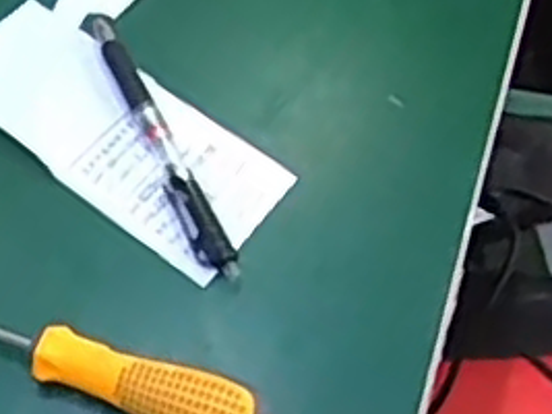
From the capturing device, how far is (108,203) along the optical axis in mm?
496

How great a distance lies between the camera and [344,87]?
1.749 ft

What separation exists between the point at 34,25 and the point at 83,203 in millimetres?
97

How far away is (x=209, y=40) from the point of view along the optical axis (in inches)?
21.01

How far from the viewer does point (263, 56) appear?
537mm

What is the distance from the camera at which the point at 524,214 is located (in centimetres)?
72.5

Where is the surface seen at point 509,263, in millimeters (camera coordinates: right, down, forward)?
(139, 33, 707)

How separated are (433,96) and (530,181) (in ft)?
0.727

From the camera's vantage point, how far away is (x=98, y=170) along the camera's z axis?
0.501 metres

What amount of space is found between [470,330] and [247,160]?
10.32 inches

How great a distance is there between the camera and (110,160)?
1.648 ft

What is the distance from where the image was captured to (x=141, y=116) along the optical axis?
1.671ft

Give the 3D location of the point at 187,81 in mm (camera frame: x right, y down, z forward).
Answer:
(-41, -58, 530)

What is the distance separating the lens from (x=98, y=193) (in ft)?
1.634

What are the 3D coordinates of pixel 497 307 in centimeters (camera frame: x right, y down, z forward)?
(13.1, 5.9, 70.4)
